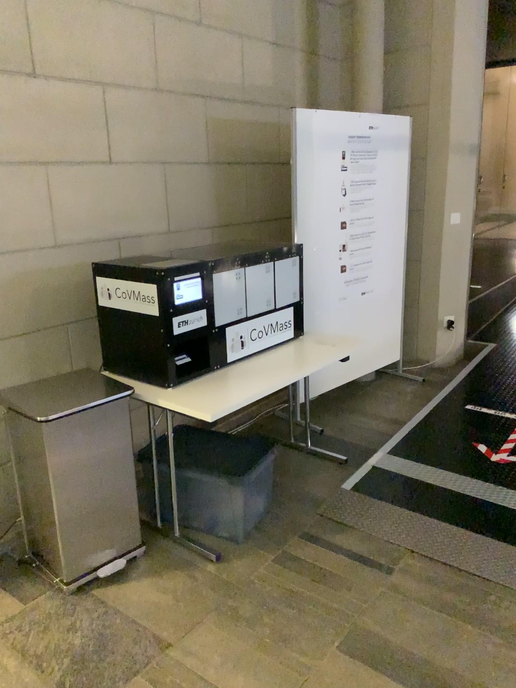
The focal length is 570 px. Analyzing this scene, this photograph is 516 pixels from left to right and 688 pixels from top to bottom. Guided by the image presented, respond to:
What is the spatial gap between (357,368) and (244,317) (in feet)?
5.67

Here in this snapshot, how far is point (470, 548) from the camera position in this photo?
95.3 inches

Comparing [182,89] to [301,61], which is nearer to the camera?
[182,89]

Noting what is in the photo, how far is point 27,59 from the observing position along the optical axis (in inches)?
102

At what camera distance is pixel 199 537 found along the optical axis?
2.59m

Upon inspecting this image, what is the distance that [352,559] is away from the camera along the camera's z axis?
94.4 inches

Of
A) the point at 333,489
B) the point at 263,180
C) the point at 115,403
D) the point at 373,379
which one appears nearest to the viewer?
the point at 115,403

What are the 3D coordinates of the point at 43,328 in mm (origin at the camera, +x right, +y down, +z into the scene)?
(-1069, -43, 2861)

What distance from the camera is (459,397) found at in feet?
12.7

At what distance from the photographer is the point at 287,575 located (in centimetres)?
231

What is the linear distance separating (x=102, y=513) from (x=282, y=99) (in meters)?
3.15

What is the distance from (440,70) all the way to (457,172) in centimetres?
73

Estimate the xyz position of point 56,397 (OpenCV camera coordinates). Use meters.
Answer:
(-1.01, 0.31, 2.88)

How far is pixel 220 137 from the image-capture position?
3.69 metres

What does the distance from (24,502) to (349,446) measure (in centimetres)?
179

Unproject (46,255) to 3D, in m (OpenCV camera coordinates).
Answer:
(-1.03, -0.40, 2.80)

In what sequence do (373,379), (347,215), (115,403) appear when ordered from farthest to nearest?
(373,379) → (347,215) → (115,403)

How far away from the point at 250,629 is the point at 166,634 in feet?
0.97

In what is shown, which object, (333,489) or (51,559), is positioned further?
(333,489)

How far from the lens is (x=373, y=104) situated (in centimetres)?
403

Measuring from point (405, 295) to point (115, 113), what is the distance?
8.59 ft

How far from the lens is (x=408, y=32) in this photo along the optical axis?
420 centimetres

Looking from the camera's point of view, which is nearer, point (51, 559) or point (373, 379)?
point (51, 559)
